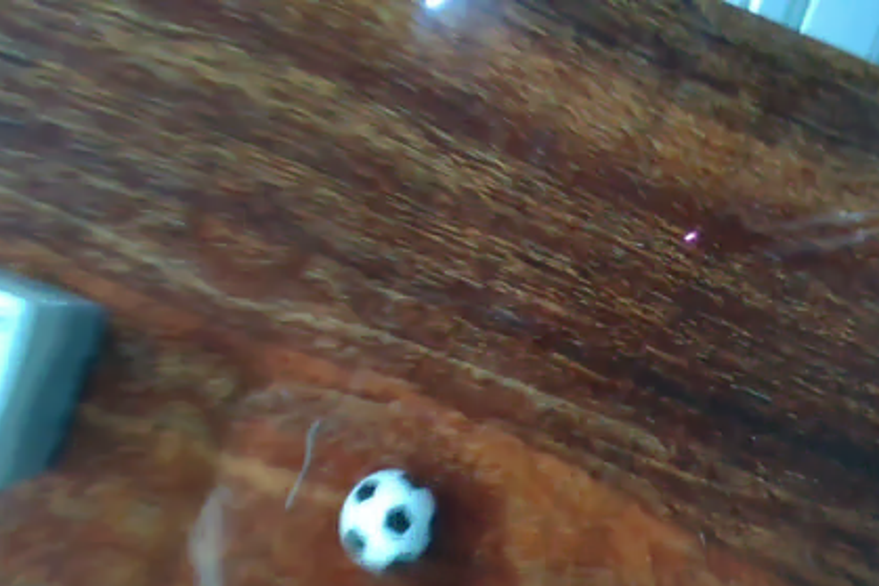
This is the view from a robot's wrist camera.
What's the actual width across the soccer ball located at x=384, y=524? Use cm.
Close to 3.3 centimeters.

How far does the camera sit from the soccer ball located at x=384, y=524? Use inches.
The soccer ball located at x=384, y=524 sits about 13.6 inches away.

